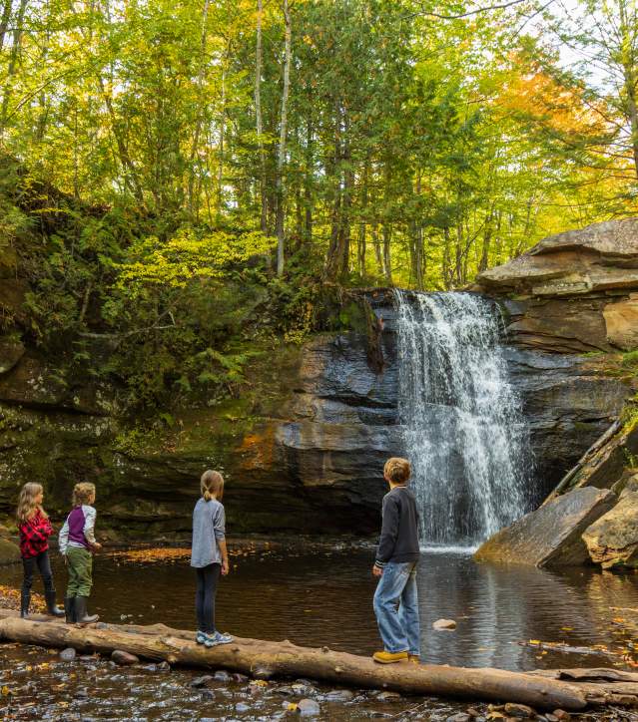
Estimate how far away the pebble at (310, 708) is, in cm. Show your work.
Endpoints: (297, 707), (320, 707)
Actual size ≈ 16.2 cm
Size in pixels = 320 − 297 = 23 px
Focal length ≈ 690 px
Depth = focal length × actual size ÷ size in pixels = 690 × 16.2 ÷ 23 = 486.0 cm
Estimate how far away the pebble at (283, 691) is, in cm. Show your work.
Endpoints: (274, 692), (293, 689)
Actual size ≈ 14.6 cm
Size in pixels = √((293 − 274)² + (692 − 689)²) = 19 px
Depth = focal length × actual size ÷ size in pixels = 690 × 14.6 ÷ 19 = 530.2 cm
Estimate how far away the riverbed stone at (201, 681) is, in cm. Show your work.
Endpoints: (190, 684), (212, 678)
Actual size ≈ 18.9 cm
Size in pixels = √((212 − 190)² + (684 − 678)²) = 23 px
Depth = focal length × actual size ÷ size in pixels = 690 × 18.9 ÷ 23 = 567.0 cm
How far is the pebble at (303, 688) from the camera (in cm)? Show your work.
Endpoints: (291, 687), (315, 689)
Actual size ≈ 18.6 cm
Size in pixels = √((315 − 291)² + (689 − 687)²) = 24 px
Depth = focal length × actual size ÷ size in pixels = 690 × 18.6 ÷ 24 = 534.8 cm
